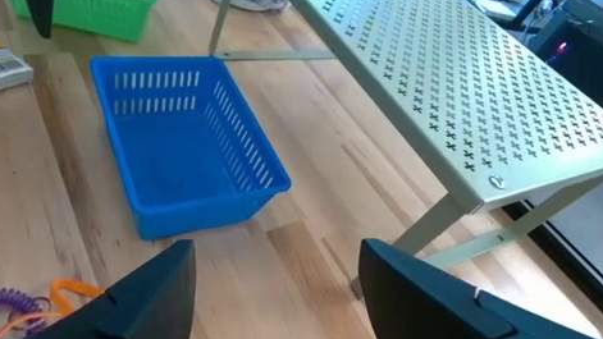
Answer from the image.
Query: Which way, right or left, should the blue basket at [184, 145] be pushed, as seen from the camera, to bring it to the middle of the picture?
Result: right
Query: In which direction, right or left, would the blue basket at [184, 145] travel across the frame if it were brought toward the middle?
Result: right
